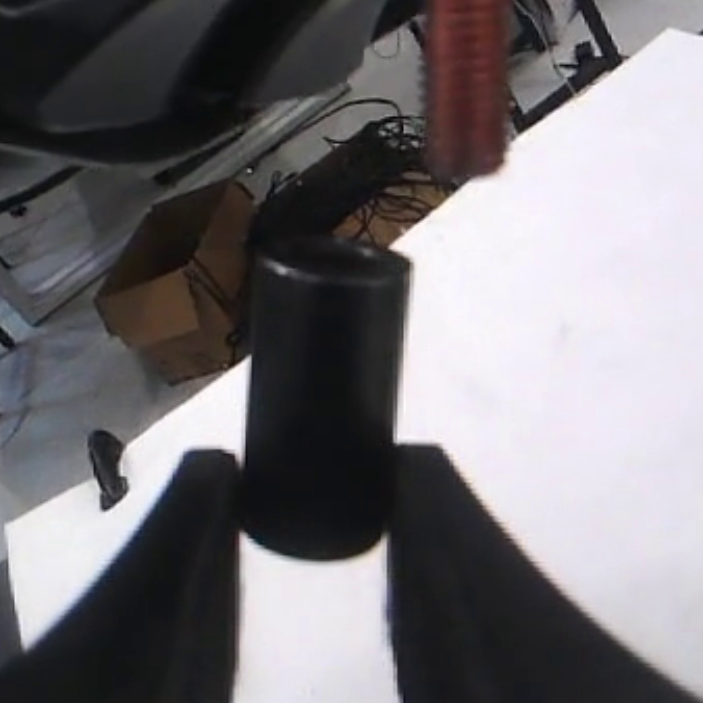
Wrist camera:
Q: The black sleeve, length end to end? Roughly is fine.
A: 0.03 meters
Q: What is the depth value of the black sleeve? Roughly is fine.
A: 0.10 meters
